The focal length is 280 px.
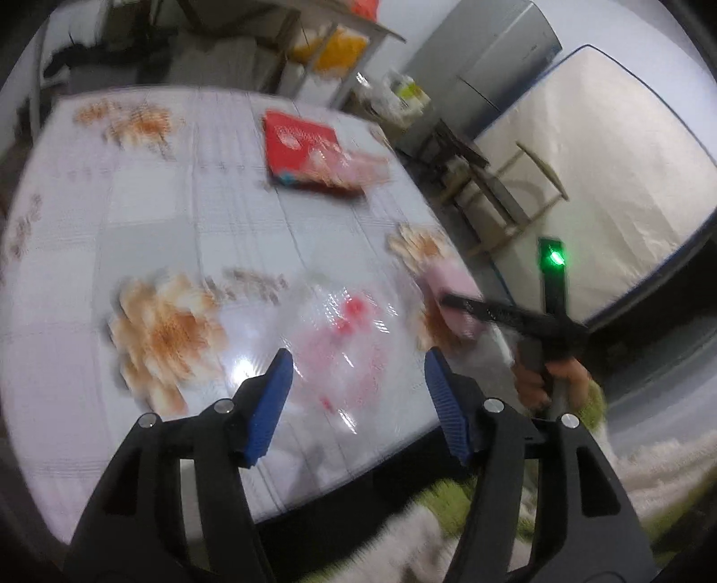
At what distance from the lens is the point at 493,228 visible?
1619 millimetres

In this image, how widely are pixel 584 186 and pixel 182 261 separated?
1.846 metres

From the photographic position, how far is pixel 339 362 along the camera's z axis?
0.754 feet

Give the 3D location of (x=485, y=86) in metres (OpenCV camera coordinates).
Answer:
(0.877, -1.396, 1.398)

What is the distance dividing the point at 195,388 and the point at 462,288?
30.6 centimetres

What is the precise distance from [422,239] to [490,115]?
190.0 cm

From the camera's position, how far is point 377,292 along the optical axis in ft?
0.983

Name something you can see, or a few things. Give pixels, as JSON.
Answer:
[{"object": "clear plastic bag", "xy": [341, 328]}]

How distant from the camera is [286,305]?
0.233 m

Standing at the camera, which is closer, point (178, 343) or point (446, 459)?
point (178, 343)

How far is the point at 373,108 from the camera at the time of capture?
1323mm

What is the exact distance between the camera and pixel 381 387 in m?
0.236

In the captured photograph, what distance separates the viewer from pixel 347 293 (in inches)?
10.85

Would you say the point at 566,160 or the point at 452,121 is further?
the point at 452,121

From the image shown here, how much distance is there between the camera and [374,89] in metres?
1.366

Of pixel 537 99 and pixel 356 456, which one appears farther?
pixel 537 99

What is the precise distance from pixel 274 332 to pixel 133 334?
0.116 meters

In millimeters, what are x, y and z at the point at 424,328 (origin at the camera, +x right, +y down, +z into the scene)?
(73, 47, 305)
